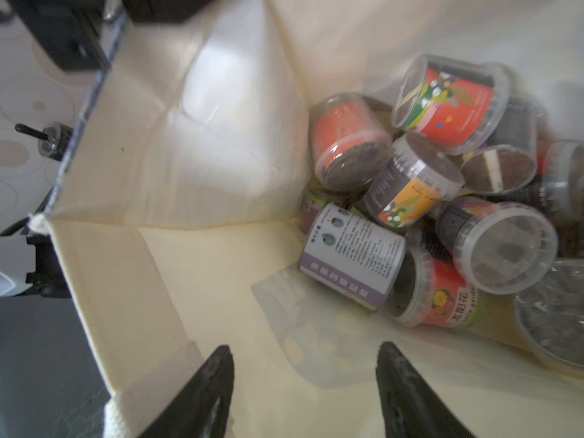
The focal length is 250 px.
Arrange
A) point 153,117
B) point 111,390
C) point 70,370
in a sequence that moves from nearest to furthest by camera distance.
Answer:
point 111,390 → point 153,117 → point 70,370

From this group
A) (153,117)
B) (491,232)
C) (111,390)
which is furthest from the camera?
(491,232)

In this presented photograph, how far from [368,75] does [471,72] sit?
0.077 metres

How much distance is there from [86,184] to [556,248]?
29.4 cm

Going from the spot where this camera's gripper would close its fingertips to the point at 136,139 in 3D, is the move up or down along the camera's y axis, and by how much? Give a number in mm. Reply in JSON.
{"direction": "up", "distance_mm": 85}

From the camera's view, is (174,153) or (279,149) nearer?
(174,153)

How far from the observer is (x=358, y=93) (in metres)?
0.222

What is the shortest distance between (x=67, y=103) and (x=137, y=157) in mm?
602

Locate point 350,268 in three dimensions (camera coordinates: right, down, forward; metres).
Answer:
(0.049, 0.038, 0.200)

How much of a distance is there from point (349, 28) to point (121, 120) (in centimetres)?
14.7

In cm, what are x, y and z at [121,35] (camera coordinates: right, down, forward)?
(-6.1, -6.1, 9.1)

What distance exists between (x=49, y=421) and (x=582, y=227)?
2.738 ft

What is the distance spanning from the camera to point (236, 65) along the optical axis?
0.133 m

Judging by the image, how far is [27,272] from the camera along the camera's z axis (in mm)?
332

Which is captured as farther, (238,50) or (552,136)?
(552,136)

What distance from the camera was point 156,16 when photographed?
90 mm

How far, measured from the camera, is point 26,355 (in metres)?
0.547

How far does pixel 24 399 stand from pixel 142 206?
694 mm

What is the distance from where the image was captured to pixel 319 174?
8.54 inches

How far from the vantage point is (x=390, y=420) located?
3.13 inches

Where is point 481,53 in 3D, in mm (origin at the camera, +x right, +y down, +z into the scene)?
(147, -119, 181)

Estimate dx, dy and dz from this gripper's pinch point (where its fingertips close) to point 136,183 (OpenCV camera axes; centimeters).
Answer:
(-8.5, -6.7, 3.4)

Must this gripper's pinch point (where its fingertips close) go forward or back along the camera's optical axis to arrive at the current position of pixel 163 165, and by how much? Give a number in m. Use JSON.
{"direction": "forward", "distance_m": 0.042}

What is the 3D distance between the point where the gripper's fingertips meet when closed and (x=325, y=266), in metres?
0.113

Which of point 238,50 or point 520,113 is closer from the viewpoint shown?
point 238,50

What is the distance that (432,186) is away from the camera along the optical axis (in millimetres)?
193

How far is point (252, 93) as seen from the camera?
14.9 centimetres
